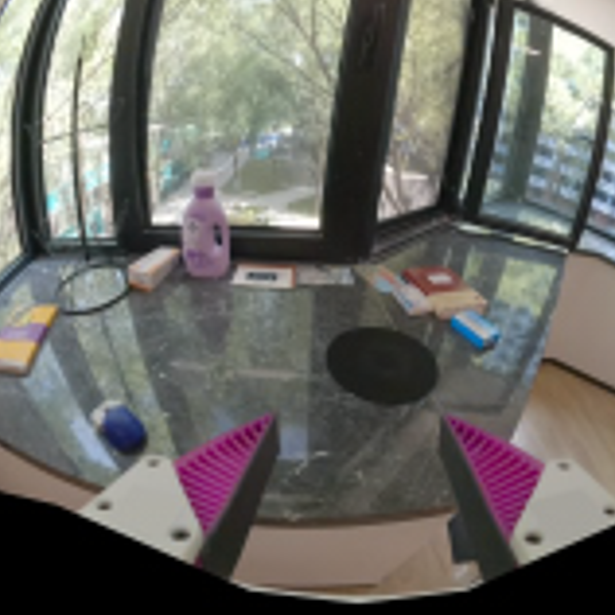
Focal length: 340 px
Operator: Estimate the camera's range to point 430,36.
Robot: 81.9 cm
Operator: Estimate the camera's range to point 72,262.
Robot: 91.3 cm
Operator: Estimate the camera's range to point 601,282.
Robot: 146.1 cm
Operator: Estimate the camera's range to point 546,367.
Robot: 187.9 cm
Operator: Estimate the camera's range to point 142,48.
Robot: 60.8 cm
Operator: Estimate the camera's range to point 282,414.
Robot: 52.6 cm
